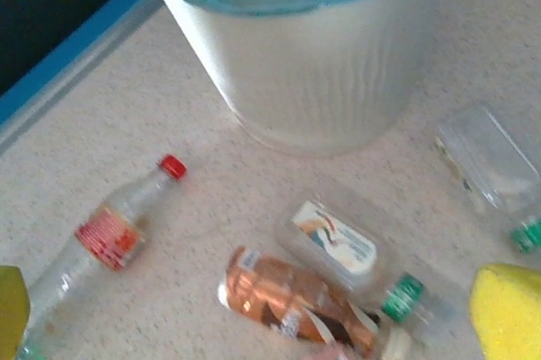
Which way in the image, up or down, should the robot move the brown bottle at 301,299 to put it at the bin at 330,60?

Up

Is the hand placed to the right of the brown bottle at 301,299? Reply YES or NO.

NO

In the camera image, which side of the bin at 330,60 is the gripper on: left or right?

Left

